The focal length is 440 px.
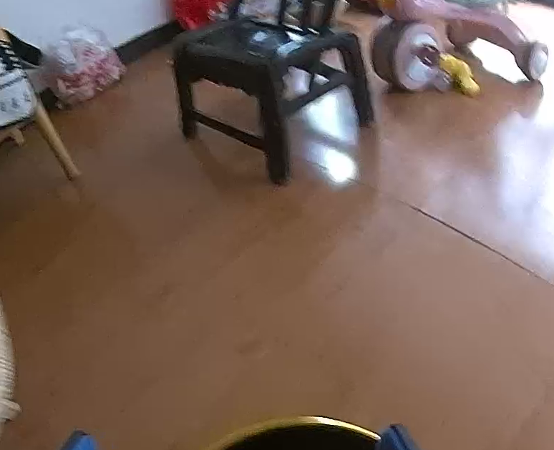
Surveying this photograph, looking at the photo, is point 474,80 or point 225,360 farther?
point 474,80

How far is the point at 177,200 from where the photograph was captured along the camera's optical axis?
103.1cm

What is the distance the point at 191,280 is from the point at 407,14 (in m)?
0.94

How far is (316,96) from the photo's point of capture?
0.99m

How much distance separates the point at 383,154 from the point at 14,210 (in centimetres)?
106.4

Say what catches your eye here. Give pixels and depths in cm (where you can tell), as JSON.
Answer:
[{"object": "black chair", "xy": [273, 63], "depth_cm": 85.9}, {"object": "pink tricycle", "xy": [446, 18]}]

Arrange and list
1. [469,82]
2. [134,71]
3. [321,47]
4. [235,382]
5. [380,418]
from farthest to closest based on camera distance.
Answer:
[134,71]
[469,82]
[321,47]
[235,382]
[380,418]

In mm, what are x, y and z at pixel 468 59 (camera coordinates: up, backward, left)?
(655, -1465, -714)

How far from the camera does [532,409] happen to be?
546 millimetres

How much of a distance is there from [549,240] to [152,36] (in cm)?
188.7

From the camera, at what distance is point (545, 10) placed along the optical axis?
6.783 feet

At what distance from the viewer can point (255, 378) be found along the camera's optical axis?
661 mm

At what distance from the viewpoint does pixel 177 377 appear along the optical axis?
0.68 metres

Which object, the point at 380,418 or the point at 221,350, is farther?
the point at 221,350

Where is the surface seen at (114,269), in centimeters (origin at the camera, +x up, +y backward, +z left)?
(-8.7, -89.8, 34.9)

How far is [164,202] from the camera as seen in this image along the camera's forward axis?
1.04m

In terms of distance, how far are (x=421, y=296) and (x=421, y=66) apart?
788 mm

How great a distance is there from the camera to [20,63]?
0.94 metres
